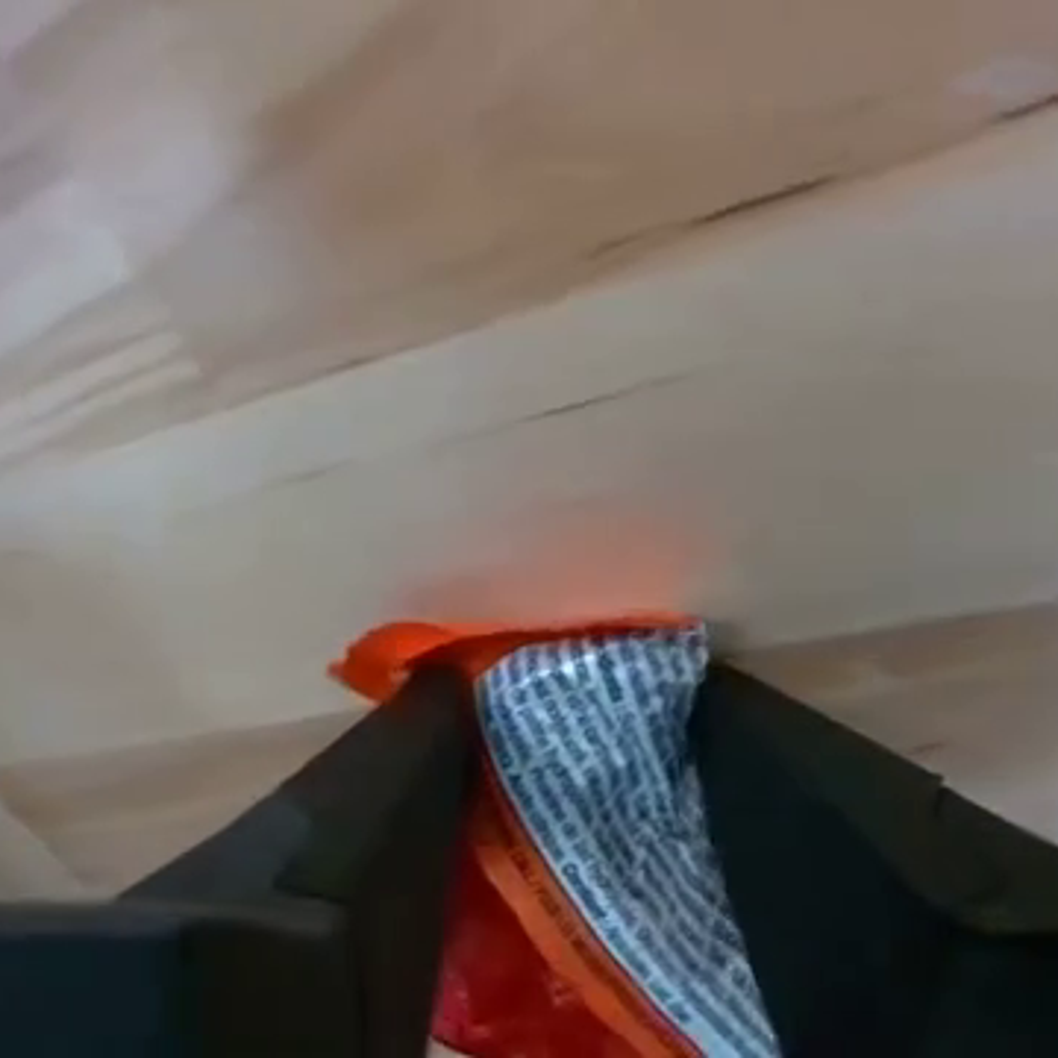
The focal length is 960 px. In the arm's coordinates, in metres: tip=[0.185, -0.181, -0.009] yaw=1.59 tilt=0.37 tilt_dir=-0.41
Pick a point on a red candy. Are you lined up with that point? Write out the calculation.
Red candy: pixel (577, 853)
Spot straight below the gripper: (587, 704)
Error right in the picture ≈ 0.001 m
Error up in the picture ≈ -0.004 m
Picture right, in the arm's axes = (cos(yaw), sin(yaw)) = (cos(1.59), sin(1.59)) = (-0.019, 1.000)
Picture up, in the arm's axes = (-sin(yaw), cos(yaw)) = (-1.000, -0.019)
Move = error right * picture right + error up * picture up = 0.001 * (-0.019, 1.000) + (-0.004) * (-1.000, -0.019) = (0.004, 0.001) m
New position = tip + move = (0.185, -0.181) + (0.004, 0.001) = (0.189, -0.180) m
Length of the move = sqrt(0.004^2 + 0.001^2) = 0.004 m
Lined up (within 0.02 m)? 0.004 < 0.02, so yes
